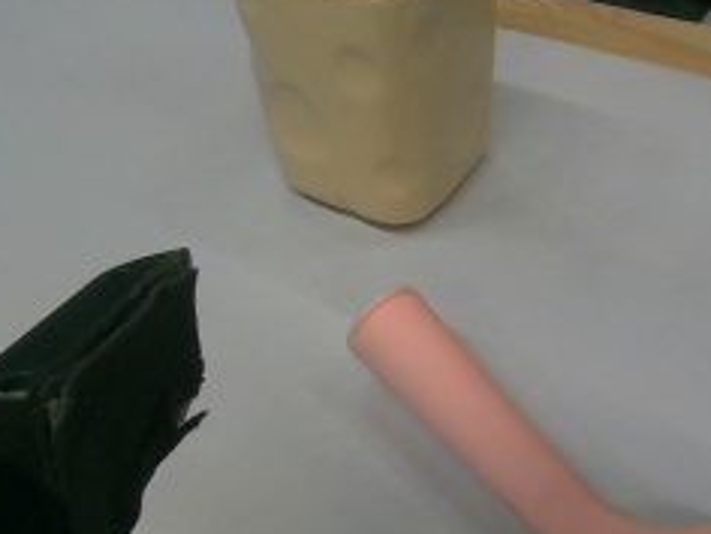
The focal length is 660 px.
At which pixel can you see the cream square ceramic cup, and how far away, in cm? [372, 55], 22.1 centimetres
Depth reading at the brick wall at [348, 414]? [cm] I don't see the brick wall anywhere in the frame.
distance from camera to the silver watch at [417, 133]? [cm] I don't see the silver watch anywhere in the frame.
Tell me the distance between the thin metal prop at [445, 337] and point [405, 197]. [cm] I can't tell, because I don't see any thin metal prop.
